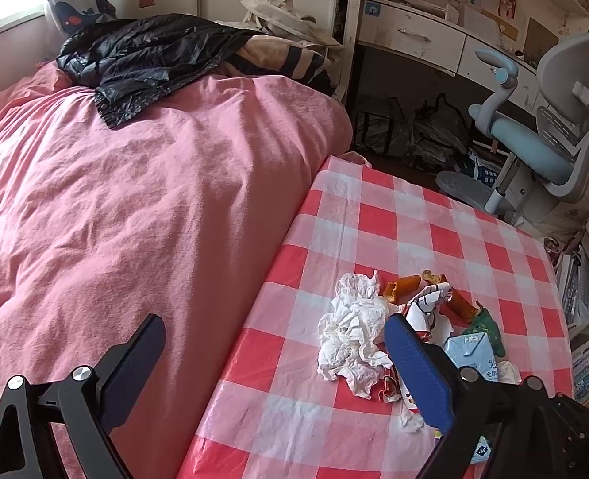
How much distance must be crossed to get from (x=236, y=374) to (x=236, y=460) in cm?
7.6

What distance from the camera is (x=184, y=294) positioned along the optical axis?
0.699 feet

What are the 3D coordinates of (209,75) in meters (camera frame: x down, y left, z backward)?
(-0.322, 0.159, -0.445)

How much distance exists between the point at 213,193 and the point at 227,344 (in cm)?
15.4

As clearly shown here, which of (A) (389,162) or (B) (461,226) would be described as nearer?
(B) (461,226)

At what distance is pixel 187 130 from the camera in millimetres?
354

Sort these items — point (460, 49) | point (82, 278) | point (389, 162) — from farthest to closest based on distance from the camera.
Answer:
point (389, 162), point (460, 49), point (82, 278)

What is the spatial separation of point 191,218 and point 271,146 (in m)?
0.18

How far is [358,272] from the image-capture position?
0.980ft

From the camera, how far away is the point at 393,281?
0.30m

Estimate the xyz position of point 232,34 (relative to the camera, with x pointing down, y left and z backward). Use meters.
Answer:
(-0.497, 0.137, -0.511)

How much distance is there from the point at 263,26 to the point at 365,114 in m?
0.69

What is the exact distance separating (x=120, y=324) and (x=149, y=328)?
117 mm

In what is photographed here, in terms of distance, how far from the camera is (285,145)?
0.41 meters

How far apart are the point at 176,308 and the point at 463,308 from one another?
0.30 meters

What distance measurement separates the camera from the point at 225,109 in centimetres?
41.2

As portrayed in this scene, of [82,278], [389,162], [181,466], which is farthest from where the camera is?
[389,162]

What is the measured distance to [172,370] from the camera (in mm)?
180

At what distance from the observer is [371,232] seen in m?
0.34

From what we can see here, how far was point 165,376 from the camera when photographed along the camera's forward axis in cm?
17.4

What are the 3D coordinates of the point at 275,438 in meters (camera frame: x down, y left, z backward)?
(0.156, 0.011, -0.173)

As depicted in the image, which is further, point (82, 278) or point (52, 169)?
point (52, 169)

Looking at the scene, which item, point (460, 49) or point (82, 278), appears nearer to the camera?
point (82, 278)
